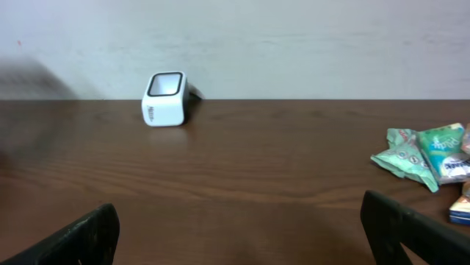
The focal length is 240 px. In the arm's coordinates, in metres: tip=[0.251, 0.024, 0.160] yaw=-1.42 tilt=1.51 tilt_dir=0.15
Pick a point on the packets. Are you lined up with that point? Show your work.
Packets: pixel (425, 150)
Going straight down, the gripper lands: below the image
Gap right in the image ~ 0.260 m
Gap up in the image ~ 0.210 m
Image right, in the arm's axes = (cos(yaw), sin(yaw)) = (cos(-1.42), sin(-1.42)) = (0.150, -0.989)
Image up, in the arm's axes = (-sin(yaw), cos(yaw)) = (0.989, 0.150)
Move = gap right * image right + gap up * image up = 0.260 * (0.150, -0.989) + 0.210 * (0.989, 0.150) = (0.247, -0.226) m
New position = tip + move = (0.251, 0.024) + (0.247, -0.226) = (0.498, -0.202) m
Length of the move = sqrt(0.247**2 + (-0.226)**2) = 0.335 m
Lined up (within 0.02 m)? 0.335 >= 0.02, so no
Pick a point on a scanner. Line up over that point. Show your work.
Scanner: pixel (165, 99)
Going straight down, the gripper lands: below the image
Gap right in the image ~ -0.148 m
Gap up in the image ~ 0.401 m
Image right, in the arm's axes = (cos(yaw), sin(yaw)) = (cos(-1.42), sin(-1.42)) = (0.150, -0.989)
Image up, in the arm's axes = (-sin(yaw), cos(yaw)) = (0.989, 0.150)
Move = gap right * image right + gap up * image up = -0.148 * (0.150, -0.989) + 0.401 * (0.989, 0.150) = (0.374, 0.207) m
New position = tip + move = (0.251, 0.024) + (0.374, 0.207) = (0.625, 0.231) m
Length of the move = sqrt(0.374**2 + 0.207**2) = 0.427 m
Lined up to begin with (within 0.02 m)? 0.427 >= 0.02, so no
